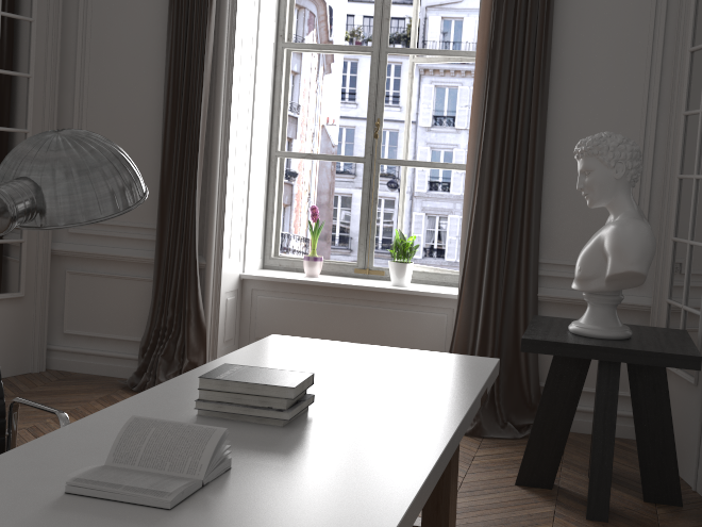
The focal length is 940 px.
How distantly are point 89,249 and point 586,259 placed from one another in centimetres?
334

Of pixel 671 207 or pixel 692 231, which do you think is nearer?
pixel 692 231

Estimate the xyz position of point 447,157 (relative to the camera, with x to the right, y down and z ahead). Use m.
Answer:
(0.93, -1.03, 9.03)

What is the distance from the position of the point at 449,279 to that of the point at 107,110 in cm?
243

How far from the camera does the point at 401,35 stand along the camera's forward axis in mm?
9028

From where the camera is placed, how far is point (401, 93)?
907 cm

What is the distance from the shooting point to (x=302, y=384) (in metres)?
2.50

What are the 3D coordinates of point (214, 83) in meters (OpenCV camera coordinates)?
(-0.83, -1.10, 5.80)

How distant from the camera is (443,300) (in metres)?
5.90

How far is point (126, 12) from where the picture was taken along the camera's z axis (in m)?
5.93

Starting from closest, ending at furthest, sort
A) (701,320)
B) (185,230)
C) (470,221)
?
(701,320) → (470,221) → (185,230)

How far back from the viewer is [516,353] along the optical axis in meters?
5.33

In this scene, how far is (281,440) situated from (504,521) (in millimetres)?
1912

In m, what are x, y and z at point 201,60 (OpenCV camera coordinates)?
(-0.90, -1.23, 5.73)

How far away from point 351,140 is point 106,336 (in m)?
3.82

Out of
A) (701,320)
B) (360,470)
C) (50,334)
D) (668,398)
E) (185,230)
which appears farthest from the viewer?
(50,334)

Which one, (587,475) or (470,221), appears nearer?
(587,475)

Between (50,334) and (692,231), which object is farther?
(50,334)

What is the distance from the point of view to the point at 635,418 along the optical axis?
13.8ft

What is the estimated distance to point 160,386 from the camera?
2.78 meters

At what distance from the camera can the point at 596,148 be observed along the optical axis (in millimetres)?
4100

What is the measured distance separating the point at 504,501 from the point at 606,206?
4.58 feet

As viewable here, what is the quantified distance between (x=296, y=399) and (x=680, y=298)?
2927 mm
